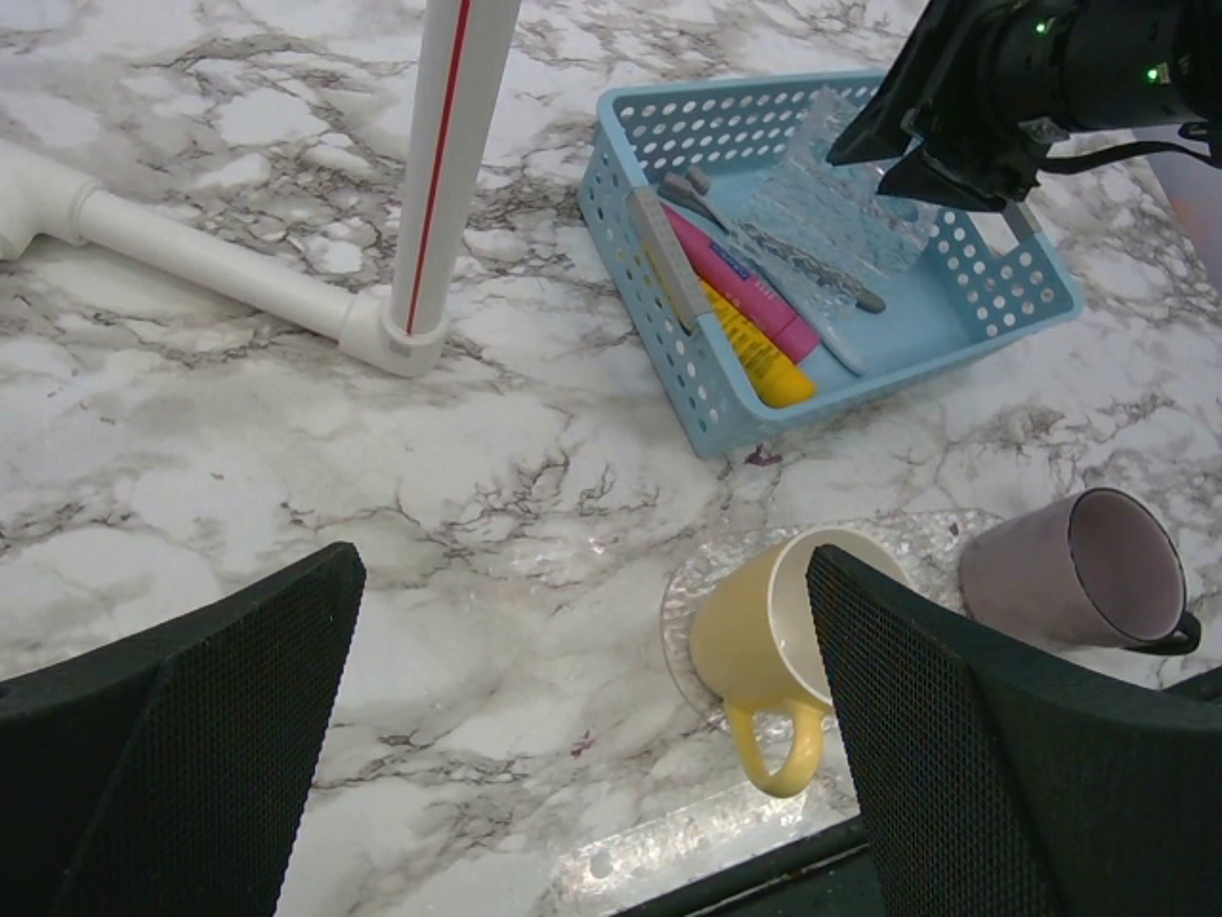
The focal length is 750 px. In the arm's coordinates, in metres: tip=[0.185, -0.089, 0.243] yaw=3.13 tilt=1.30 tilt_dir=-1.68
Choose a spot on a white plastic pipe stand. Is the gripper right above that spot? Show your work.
White plastic pipe stand: at (449, 153)
Where the gripper would land: (435, 692)
Offset right in the image: about -0.033 m
Offset up in the image: about 0.151 m
Image right, in the arm's axes = (cos(yaw), sin(yaw)) = (cos(3.13), sin(3.13)) = (-1.000, 0.012)
Image up, in the arm's axes = (-sin(yaw), cos(yaw)) = (-0.012, -1.000)
Move = offset right * image right + offset up * image up = -0.033 * (-1.000, 0.012) + 0.151 * (-0.012, -1.000) = (0.031, -0.151) m
Target = tip + move = (0.185, -0.089) + (0.031, -0.151) = (0.216, -0.240) m
Distance to move = sqrt(0.031^2 + (-0.151)^2) = 0.154 m
Lined up (within 0.02 m)? 0.154 >= 0.02, so no
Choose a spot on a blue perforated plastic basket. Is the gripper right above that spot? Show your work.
Blue perforated plastic basket: at (650, 287)
Where the gripper would land: (435, 692)
Offset right in the image: about 0.094 m
Offset up in the image: about 0.224 m
Image right, in the arm's axes = (cos(yaw), sin(yaw)) = (cos(3.13), sin(3.13)) = (-1.000, 0.012)
Image up, in the arm's axes = (-sin(yaw), cos(yaw)) = (-0.012, -1.000)
Move = offset right * image right + offset up * image up = 0.094 * (-1.000, 0.012) + 0.224 * (-0.012, -1.000) = (-0.097, -0.223) m
Target = tip + move = (0.185, -0.089) + (-0.097, -0.223) = (0.088, -0.312) m
Distance to move = sqrt((-0.097)^2 + (-0.223)^2) = 0.243 m
Lined up (within 0.02 m)? 0.243 >= 0.02, so no
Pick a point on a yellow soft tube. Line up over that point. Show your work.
Yellow soft tube: at (766, 352)
Where the gripper would land: (435, 692)
Offset right in the image: about 0.174 m
Offset up in the image: about 0.203 m
Image right, in the arm's axes = (cos(yaw), sin(yaw)) = (cos(3.13), sin(3.13)) = (-1.000, 0.012)
Image up, in the arm's axes = (-sin(yaw), cos(yaw)) = (-0.012, -1.000)
Move = offset right * image right + offset up * image up = 0.174 * (-1.000, 0.012) + 0.203 * (-0.012, -1.000) = (-0.176, -0.201) m
Target = tip + move = (0.185, -0.089) + (-0.176, -0.201) = (0.009, -0.290) m
Distance to move = sqrt((-0.176)^2 + (-0.201)^2) = 0.267 m
Lined up to begin with (within 0.02 m)? 0.267 >= 0.02, so no
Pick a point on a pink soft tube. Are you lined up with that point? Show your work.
Pink soft tube: at (755, 287)
Where the gripper would land: (435, 692)
Offset right in the image: about 0.168 m
Offset up in the image: about 0.248 m
Image right, in the arm's axes = (cos(yaw), sin(yaw)) = (cos(3.13), sin(3.13)) = (-1.000, 0.012)
Image up, in the arm's axes = (-sin(yaw), cos(yaw)) = (-0.012, -1.000)
Move = offset right * image right + offset up * image up = 0.168 * (-1.000, 0.012) + 0.248 * (-0.012, -1.000) = (-0.171, -0.246) m
Target = tip + move = (0.185, -0.089) + (-0.171, -0.246) = (0.014, -0.335) m
Distance to move = sqrt((-0.171)^2 + (-0.246)^2) = 0.300 m
Lined up (within 0.02 m)? 0.300 >= 0.02, so no
